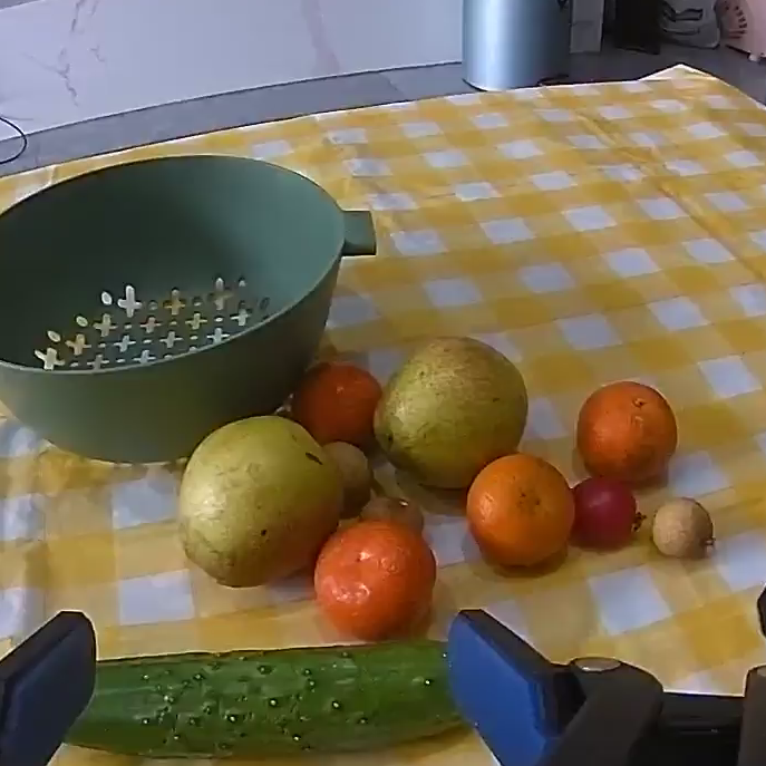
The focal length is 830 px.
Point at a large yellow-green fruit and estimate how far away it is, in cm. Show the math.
Position in the image: (255, 492)
Opposite edges: (260, 417), (260, 583)
Span in pixels = 583 - 417 = 166 px
Actual span ≈ 6.3 cm
Depth = focal length · actual span / span in pixels = 830 · 6.3 / 166 = 31.5 cm
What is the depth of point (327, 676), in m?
0.264
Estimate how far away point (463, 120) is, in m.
0.644
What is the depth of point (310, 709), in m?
0.260
